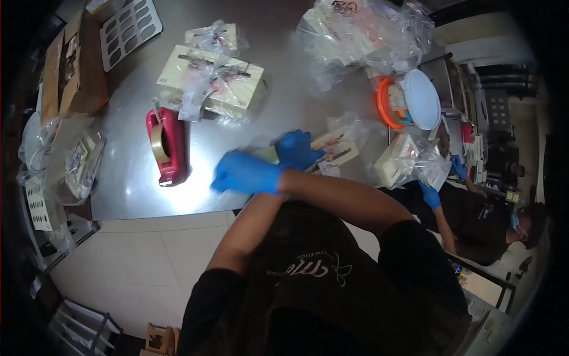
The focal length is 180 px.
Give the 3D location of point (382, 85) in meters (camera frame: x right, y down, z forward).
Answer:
(0.410, -0.365, 0.582)

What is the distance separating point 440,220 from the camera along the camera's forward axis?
23.56 inches

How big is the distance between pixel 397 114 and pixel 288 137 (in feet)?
1.423

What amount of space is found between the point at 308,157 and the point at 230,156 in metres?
0.226

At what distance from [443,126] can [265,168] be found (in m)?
1.174

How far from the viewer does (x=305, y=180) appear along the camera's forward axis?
0.276 m

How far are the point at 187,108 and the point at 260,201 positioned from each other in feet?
0.847

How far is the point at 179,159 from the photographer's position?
427 mm

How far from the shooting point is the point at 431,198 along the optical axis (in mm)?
664

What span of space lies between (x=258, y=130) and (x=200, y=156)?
0.605ft

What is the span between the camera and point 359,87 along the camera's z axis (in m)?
0.588

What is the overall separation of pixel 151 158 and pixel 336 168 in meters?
0.554

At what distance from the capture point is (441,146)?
71.9cm

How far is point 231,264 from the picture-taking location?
0.298m

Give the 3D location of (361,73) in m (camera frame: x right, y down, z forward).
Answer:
(0.310, -0.395, 0.570)

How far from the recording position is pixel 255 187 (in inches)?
11.35

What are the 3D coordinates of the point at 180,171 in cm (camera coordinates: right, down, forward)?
(-26.9, -1.2, 43.2)

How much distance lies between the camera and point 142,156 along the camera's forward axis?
43.1 centimetres
